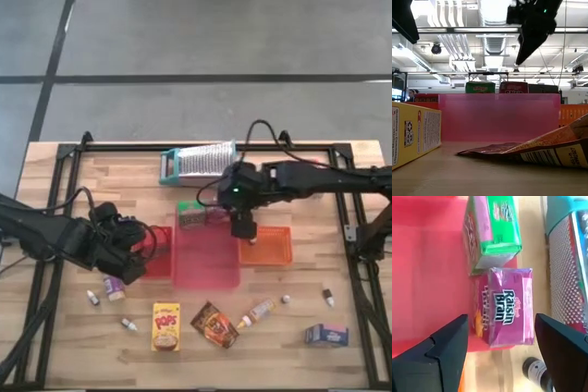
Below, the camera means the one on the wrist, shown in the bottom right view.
Is the green cereal box at [493, 231] still farther away than 10 centimeters along the line the tool tip is pointing? (yes/no)
Answer: No
How far is the green cereal box at [493, 231] displaced vertically from the end effector's aim, in the end effector frame? In centimetres, please.
Answer: 5 centimeters up
How far forward along the gripper's axis does the purple Raisin Bran box at [506, 305] sit relative to the gripper's fingertips? In centimetres, please.
Answer: 4 centimeters
